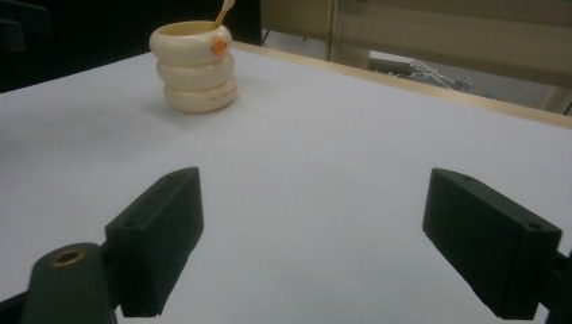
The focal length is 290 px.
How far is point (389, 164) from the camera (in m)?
0.30
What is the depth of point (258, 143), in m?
0.34
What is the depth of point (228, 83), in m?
0.40
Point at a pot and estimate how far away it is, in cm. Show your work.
Location: (196, 65)
Edges: (156, 71), (234, 62)
Size in pixels = √((234 - 156)² + (71 - 62)²) = 79 px
Actual size ≈ 10.0 cm
Distance from the camera = focal length · actual size / size in pixels = 290 · 10.0 / 79 = 36.7 cm
